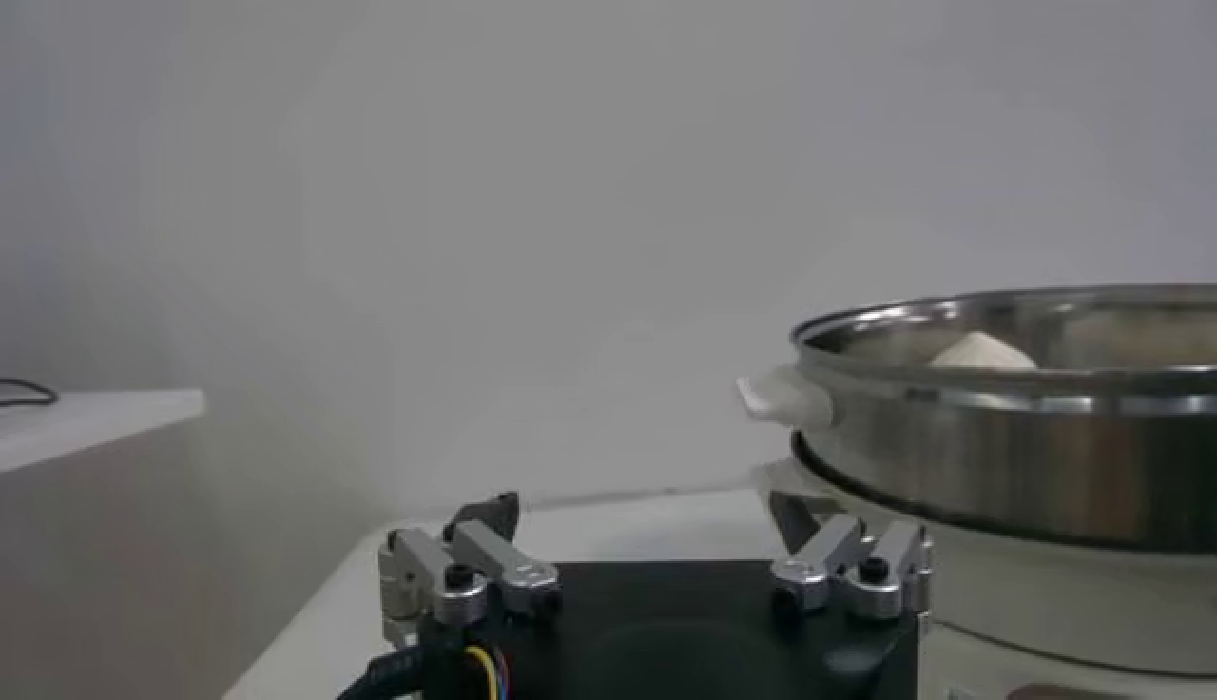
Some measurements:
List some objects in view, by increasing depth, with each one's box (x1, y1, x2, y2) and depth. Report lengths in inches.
1. stainless steel steamer pot: [738, 285, 1217, 555], 9.1 in
2. white electric cooker base: [753, 458, 1217, 683], 9.5 in
3. black cable: [0, 377, 59, 409], 23.5 in

